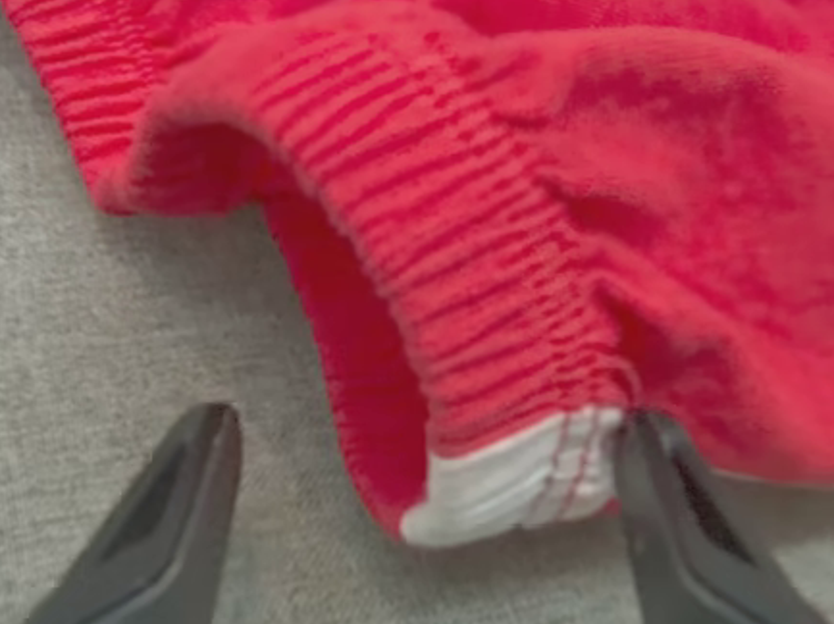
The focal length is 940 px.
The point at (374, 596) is 0.00 metres above the tabletop.
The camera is 0.11 metres above the tabletop.
